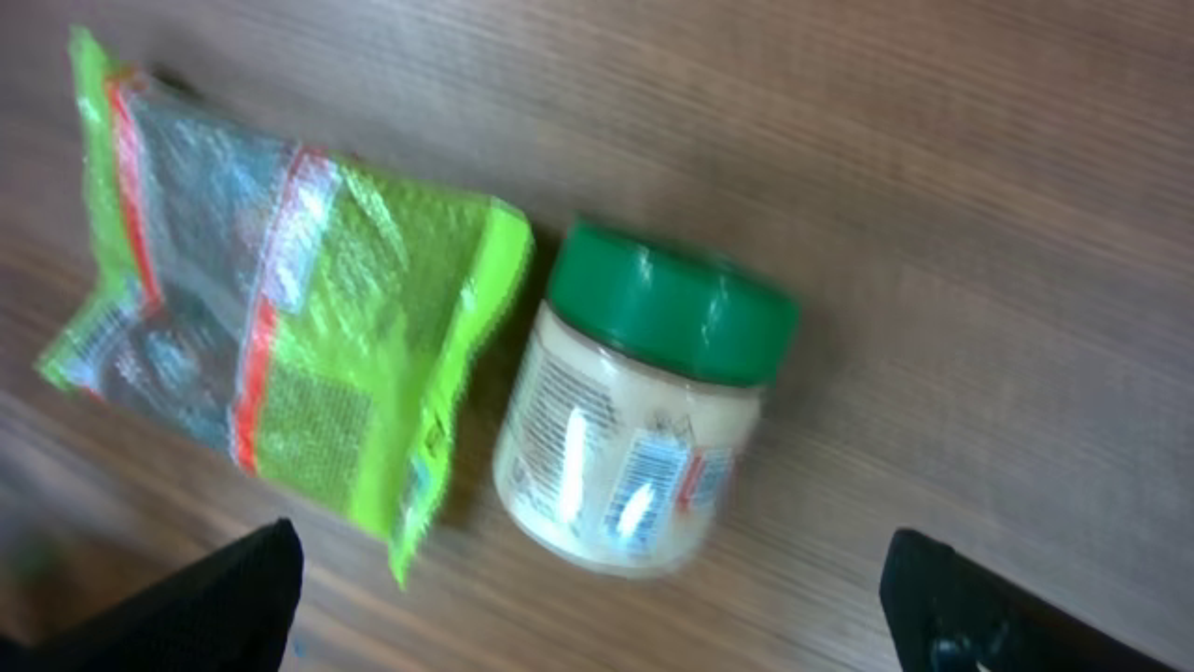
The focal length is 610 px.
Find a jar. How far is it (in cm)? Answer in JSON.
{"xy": [665, 329], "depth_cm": 14.2}
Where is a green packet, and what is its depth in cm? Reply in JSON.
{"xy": [284, 323], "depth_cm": 20.4}
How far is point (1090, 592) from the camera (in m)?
0.197
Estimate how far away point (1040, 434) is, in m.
0.190
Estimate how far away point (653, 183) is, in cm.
20.0
